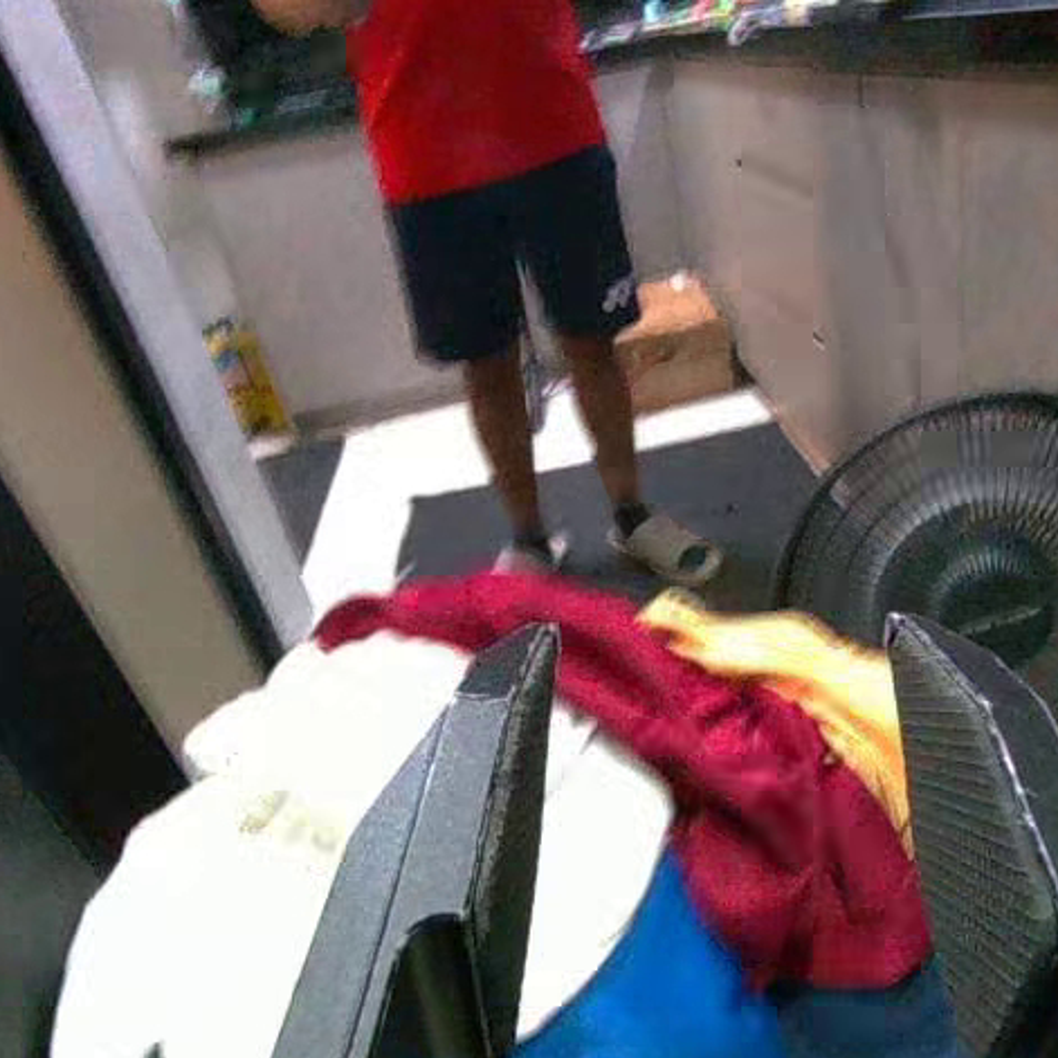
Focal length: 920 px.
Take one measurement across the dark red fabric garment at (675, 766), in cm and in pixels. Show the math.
True size ≈ 26.9 cm
Opposite edges: (436, 580), (923, 960)
Size in the image = √((923 - 436)² + (960 - 580)²) = 618 px
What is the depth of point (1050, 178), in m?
0.849
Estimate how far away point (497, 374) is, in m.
1.441
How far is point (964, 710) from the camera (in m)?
0.087
